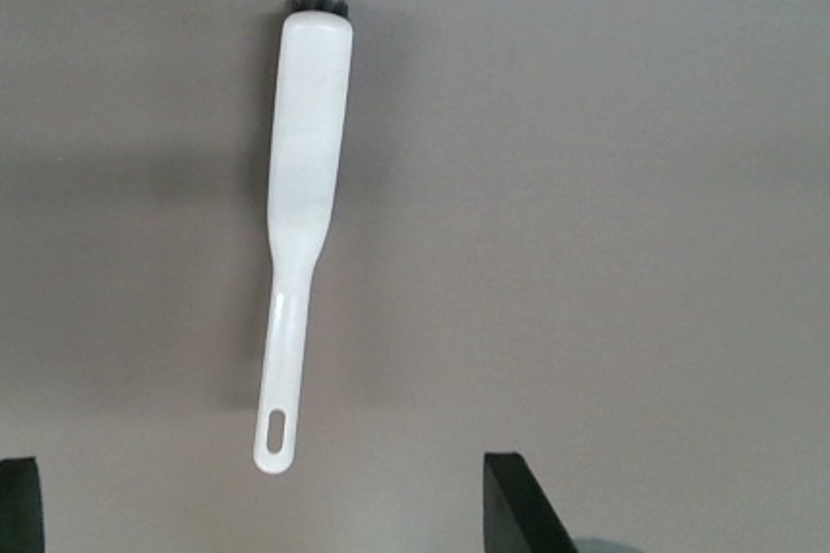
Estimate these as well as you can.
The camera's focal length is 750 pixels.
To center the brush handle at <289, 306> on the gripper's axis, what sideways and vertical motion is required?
0.1 centimeters to the left, then 4.3 centimeters down
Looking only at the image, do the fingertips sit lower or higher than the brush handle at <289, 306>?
lower
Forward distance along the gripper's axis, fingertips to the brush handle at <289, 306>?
29.4 centimeters
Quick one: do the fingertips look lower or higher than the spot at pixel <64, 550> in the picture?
higher
